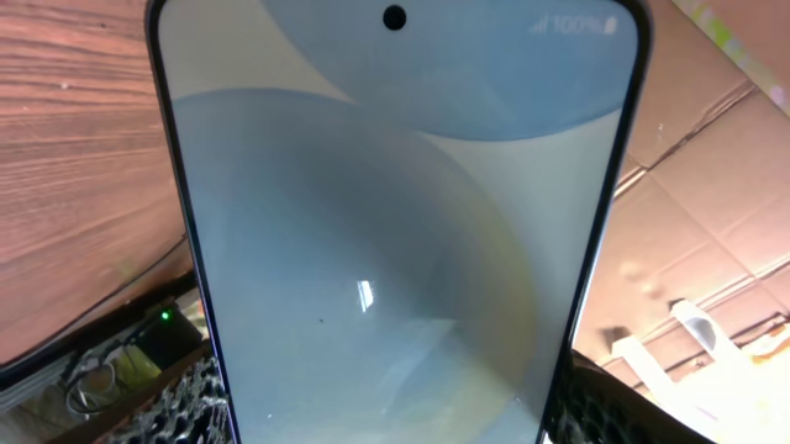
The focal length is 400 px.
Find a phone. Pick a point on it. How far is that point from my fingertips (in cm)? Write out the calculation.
Where the fingertips would meet: pixel (392, 364), depth ≈ 9.5 cm
Phone: pixel (399, 131), depth ≈ 6.5 cm
Ahead = object depth - fingertip depth = 6.5 - 9.5 = -3.0 cm
Right of the fingertips ≈ 0.1 cm
Down from the fingertips ≈ -4.8 cm
Straight-line distance = √(ahead² + right² + down²) = √((-3.0)² + 0.1² + (-4.8)²) = 5.7 cm
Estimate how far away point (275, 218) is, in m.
0.071
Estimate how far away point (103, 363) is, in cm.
45.6
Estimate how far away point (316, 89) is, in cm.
6.2
